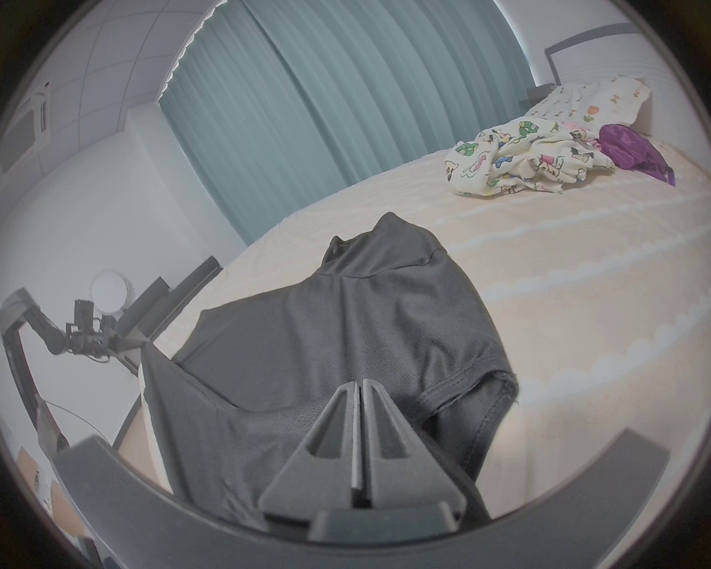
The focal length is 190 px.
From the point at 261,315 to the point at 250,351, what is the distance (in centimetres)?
7.1

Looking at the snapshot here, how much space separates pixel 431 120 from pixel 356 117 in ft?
1.772

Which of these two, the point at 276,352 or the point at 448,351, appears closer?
the point at 448,351

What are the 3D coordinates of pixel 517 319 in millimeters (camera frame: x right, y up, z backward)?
(107, -23, -102)

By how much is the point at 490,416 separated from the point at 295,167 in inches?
74.34

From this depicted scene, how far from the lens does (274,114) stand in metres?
1.188

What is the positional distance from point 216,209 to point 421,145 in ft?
7.813

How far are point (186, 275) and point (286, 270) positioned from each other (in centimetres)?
227.4

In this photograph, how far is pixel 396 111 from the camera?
1.039m

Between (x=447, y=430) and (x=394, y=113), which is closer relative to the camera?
(x=447, y=430)

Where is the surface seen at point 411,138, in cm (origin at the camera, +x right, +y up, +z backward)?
(40.6, 104.4, -114.0)

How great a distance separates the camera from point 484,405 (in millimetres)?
74

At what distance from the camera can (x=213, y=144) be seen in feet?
4.726

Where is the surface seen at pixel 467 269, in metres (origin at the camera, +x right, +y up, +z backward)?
(0.101, 0.013, -0.157)

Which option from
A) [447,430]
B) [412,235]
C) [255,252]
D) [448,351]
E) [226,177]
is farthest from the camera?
[226,177]

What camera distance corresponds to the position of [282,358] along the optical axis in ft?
0.583

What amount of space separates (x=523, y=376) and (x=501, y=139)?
16.04 inches

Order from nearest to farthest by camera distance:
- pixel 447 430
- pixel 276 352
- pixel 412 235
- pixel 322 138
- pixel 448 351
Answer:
1. pixel 447 430
2. pixel 448 351
3. pixel 276 352
4. pixel 412 235
5. pixel 322 138

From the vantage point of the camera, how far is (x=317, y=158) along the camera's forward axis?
1.403 m

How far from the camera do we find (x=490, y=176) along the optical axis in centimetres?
21.4

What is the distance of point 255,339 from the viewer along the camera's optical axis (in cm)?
22.9

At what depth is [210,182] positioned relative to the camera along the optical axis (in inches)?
70.11

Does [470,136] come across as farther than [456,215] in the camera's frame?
Yes
